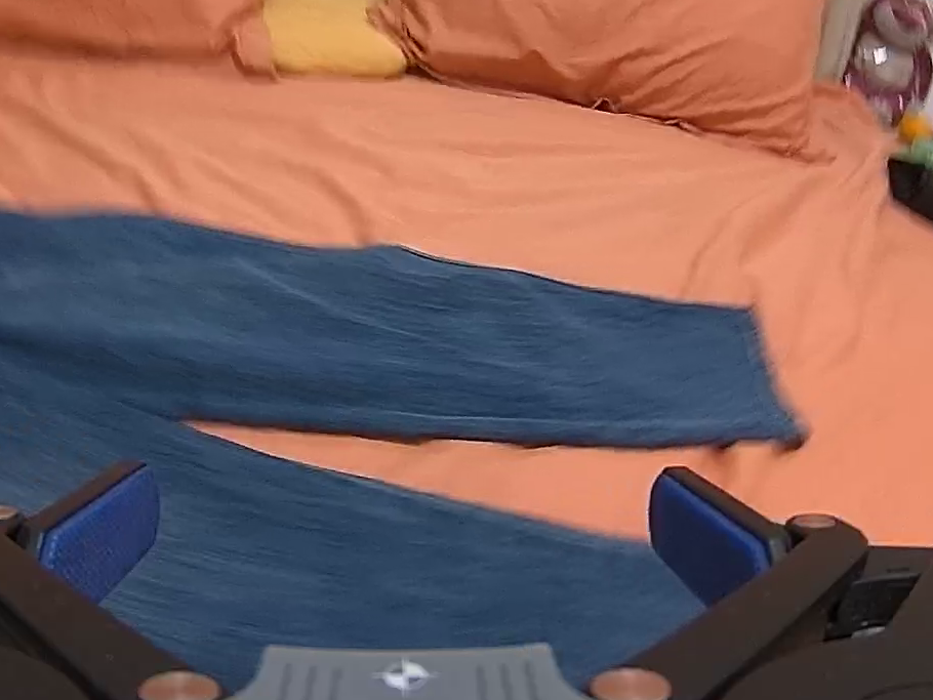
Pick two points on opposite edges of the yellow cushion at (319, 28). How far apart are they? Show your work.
Actual size ≈ 18.0 cm
Edges: (264, 25), (393, 32)
Size in pixels = √((393 − 264)² + (32 − 25)²) = 129 px
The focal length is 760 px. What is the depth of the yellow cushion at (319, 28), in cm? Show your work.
Distance from the camera = focal length × actual size ÷ size in pixels = 760 × 18.0 ÷ 129 = 106.0 cm
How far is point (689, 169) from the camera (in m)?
0.87
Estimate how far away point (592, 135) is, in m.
0.91
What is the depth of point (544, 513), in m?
0.43
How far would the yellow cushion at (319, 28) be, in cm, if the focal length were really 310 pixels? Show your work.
Distance from the camera = focal length × actual size ÷ size in pixels = 310 × 18.0 ÷ 129 = 43.3 cm
